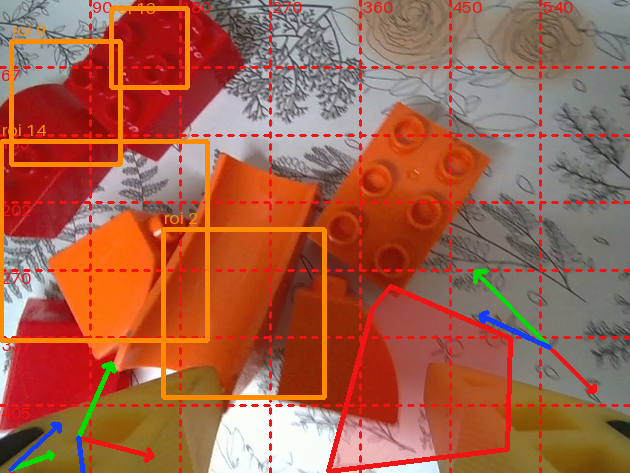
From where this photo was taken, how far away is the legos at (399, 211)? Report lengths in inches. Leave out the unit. 4.3
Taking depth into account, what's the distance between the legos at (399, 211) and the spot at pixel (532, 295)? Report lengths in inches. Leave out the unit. 2.1
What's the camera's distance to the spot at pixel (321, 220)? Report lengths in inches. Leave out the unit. 4.4
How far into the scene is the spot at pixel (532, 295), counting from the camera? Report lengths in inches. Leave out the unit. 4.8
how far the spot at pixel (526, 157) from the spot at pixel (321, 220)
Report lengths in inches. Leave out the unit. 2.8
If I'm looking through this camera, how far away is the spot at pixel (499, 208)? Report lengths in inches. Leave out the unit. 4.9
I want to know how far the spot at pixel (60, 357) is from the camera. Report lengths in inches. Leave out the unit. 4.5
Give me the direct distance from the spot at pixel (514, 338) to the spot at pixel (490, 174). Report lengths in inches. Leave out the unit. 2.1
